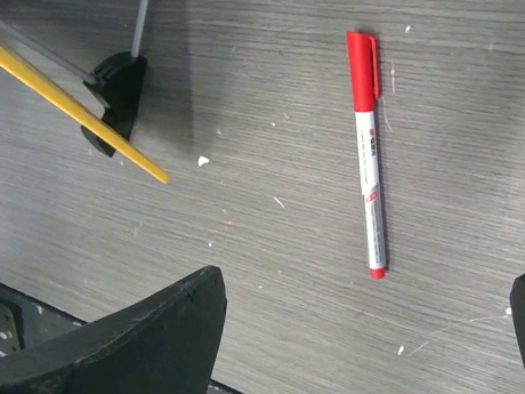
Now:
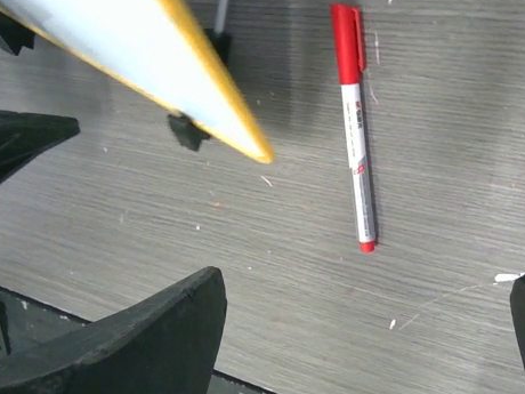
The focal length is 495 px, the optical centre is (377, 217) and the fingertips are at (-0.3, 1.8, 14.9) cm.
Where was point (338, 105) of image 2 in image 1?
[352, 131]
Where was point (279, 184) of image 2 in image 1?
[291, 206]
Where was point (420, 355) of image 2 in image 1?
[428, 383]
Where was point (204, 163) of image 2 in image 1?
[218, 182]
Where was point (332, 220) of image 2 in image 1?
[343, 245]
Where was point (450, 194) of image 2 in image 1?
[462, 225]
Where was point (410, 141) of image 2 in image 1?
[423, 170]
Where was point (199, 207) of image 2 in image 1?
[211, 224]
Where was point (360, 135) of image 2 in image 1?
[373, 162]
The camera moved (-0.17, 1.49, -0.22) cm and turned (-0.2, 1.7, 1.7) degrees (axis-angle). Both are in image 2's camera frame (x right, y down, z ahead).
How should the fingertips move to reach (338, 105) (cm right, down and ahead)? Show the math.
In image 1: (352, 131)
Lens distortion: small
Corrected for the turn = (352, 131) rotated by (0.2, -1.7, -1.7) degrees = (335, 130)
Parallax in y = 130 − 105 = 25 px
Pixels from centre = 130 − 217 = -87 px
Depth = (focal length × move down − pixels from centre × move ahead) / parallax = (495 × 1.49 − (-87) × (-0.22)) / 25 = (737.55 − 19.14) / 25 = 718.41 / 25 = 28.7 cm
Right of the camera = (x − centre x) × depth / focal length = (338 − 377) × 28.7 / 495 = -2.3 cm
Down from the camera = (y − centre y) × depth / focal length = (105 − 217) × 28.7 / 495 = -6.5 cm
From the fingertips = (right, down, depth) − fingertips = (-2.3, -6.5, 28.7) − (-0.3, 1.8, 14.9) = (-2.0, -8.3, 13.8) cm
Between the fingers? no
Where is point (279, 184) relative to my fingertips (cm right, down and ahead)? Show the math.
In image 1: (291, 206)
Lens distortion: small
Corrected for the turn = (291, 206) rotated by (0.2, -1.7, -1.7) degrees = (275, 207)
Parallax in y = 207 − 184 = 23 px
Pixels from centre = 207 − 217 = -10 px
Depth = (focal length × move down − pixels from centre × move ahead) / parallax = (495 × 1.49 − (-10) × (-0.22)) / 23 = (737.55 − 2.2) / 23 = 735.35 / 23 = 32.0 cm
Right of the camera = (x − centre x) × depth / focal length = (279 − 377) × 32.0 / 495 = -6.3 cm
Down from the camera = (y − centre y) × depth / focal length = (184 − 217) × 32.0 / 495 = -2.1 cm
From the fingertips = (right, down, depth) − fingertips = (-6.3, -2.1, 32.0) − (-0.3, 1.8, 14.9) = (-6.0, -3.9, 17.1) cm
Between the fingers? no
